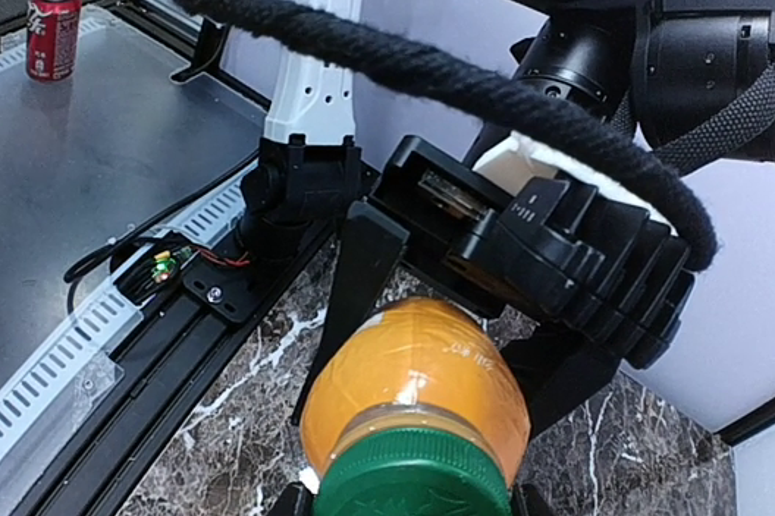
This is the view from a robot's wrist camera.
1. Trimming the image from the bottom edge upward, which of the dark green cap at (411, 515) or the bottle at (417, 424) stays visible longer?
The bottle
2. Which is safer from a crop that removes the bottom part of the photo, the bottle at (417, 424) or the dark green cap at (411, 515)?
The bottle
